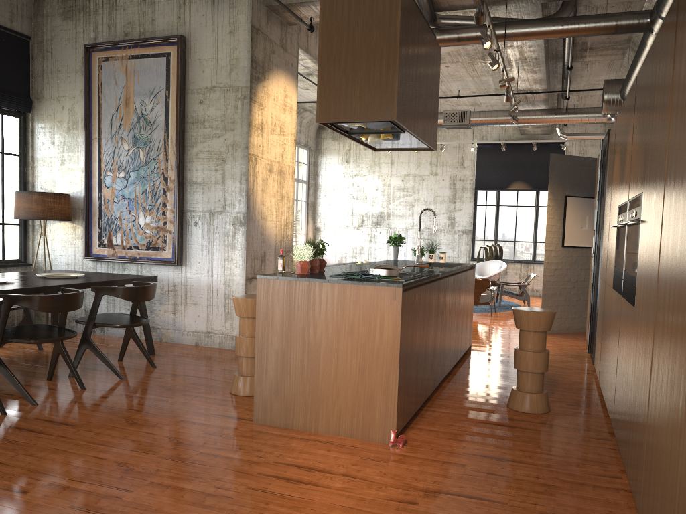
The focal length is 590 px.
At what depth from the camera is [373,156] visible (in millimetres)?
18803

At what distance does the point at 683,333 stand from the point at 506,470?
2019mm

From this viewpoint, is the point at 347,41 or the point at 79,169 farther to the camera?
the point at 79,169

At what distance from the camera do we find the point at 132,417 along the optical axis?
508 centimetres

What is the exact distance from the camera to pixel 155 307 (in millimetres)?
8475

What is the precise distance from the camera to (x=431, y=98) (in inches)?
224

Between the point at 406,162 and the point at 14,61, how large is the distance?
11.9 m

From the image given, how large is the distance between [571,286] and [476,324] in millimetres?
1827

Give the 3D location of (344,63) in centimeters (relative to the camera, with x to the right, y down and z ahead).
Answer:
(1, -166, 465)

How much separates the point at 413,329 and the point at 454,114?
9.81 metres

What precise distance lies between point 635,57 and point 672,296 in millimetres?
7250

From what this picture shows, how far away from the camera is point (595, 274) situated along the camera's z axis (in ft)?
26.2

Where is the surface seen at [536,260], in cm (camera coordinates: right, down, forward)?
(567, -45, 1741)

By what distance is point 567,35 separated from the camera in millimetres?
7563

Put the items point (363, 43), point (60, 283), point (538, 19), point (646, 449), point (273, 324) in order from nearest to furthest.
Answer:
point (646, 449) < point (363, 43) < point (273, 324) < point (60, 283) < point (538, 19)

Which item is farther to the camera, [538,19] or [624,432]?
[538,19]

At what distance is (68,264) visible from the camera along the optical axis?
29.4 ft

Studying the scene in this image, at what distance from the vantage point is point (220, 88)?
792cm

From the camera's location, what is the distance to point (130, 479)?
12.6 feet

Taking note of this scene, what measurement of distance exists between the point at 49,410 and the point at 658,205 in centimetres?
497

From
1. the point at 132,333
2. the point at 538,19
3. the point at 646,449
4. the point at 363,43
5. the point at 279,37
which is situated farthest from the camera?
the point at 279,37

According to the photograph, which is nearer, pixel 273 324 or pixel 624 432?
pixel 624 432

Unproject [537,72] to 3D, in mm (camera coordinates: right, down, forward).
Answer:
(3525, -3690, 10757)
